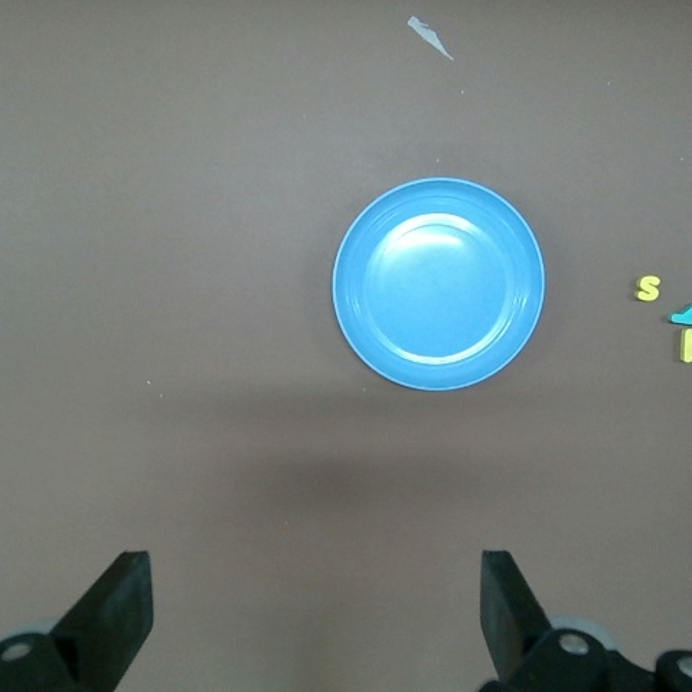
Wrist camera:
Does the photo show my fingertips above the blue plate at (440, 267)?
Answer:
No.
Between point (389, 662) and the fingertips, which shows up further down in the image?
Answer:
Point (389, 662).
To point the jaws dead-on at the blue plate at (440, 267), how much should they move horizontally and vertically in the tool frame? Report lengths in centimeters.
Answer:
9.3 centimetres right and 11.0 centimetres up.
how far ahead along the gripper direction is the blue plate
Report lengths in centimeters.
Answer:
Roughly 38.0 centimetres.
